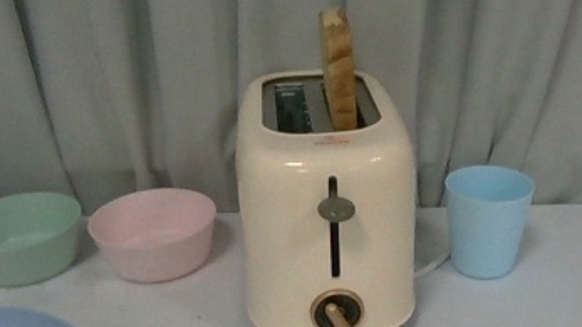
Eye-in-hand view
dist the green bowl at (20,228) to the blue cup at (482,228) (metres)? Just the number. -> 0.45
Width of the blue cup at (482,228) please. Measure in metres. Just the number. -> 0.06
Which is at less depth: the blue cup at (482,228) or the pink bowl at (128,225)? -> blue cup
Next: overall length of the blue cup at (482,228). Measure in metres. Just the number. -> 0.11
